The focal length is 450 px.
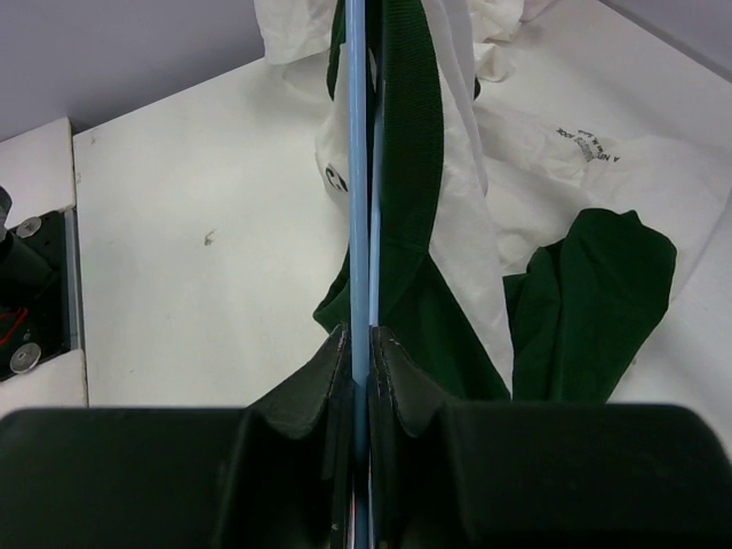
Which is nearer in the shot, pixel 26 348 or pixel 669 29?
pixel 26 348

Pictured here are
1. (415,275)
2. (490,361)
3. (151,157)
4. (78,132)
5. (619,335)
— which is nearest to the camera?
(415,275)

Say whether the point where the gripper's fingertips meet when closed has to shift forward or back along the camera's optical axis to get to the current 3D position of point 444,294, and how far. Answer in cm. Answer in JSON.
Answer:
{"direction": "forward", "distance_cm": 6.3}

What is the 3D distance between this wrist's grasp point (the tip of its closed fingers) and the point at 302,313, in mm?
258

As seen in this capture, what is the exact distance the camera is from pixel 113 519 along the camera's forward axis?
0.029 metres

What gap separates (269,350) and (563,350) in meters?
0.231

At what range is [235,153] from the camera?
0.531 meters

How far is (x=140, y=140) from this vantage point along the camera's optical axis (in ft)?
1.898

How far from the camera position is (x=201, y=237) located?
469 mm

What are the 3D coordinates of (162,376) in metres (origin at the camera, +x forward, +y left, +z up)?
(0.390, 0.173, -0.091)

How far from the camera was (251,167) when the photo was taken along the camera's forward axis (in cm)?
51.3

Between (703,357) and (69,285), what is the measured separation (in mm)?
570

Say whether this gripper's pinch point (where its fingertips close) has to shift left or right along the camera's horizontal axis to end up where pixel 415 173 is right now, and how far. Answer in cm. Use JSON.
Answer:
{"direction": "right", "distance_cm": 2.0}

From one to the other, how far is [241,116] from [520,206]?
1.203 feet

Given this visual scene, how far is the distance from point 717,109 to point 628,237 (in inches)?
9.30

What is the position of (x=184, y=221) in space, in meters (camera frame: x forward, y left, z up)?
(0.486, 0.192, 0.056)

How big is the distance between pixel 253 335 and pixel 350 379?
0.308 m

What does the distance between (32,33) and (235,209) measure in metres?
0.351

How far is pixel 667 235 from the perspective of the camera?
0.360m

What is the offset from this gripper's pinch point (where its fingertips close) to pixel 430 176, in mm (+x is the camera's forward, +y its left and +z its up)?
(24, -26, 58)

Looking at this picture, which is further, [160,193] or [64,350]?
[160,193]

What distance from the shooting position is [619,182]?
0.396 metres

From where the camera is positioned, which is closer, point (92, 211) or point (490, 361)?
point (490, 361)

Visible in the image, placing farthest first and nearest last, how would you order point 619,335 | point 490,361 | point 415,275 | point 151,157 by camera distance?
point 151,157, point 619,335, point 490,361, point 415,275

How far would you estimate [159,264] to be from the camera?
46.0cm

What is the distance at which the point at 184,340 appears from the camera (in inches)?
16.00

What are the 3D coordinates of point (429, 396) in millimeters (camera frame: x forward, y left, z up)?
(84, -13, -23)
